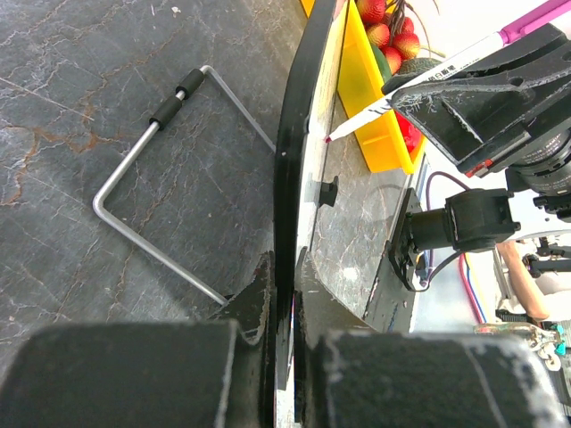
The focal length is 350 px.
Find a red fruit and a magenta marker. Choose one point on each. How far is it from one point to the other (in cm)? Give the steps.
Red fruit: pixel (377, 33), depth ≈ 47.7 cm
Magenta marker: pixel (514, 35), depth ≈ 22.8 cm
Offset across the image ≈ 13.4 cm
Depth offset = 47.7 - 22.8 = 24.9 cm
Straight-line distance = √(offset across the image² + depth offset²) = √(13.4² + 24.9²) = 28.3 cm
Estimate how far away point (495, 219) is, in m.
0.47
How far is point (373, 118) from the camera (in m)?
0.25
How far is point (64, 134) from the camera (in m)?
0.18
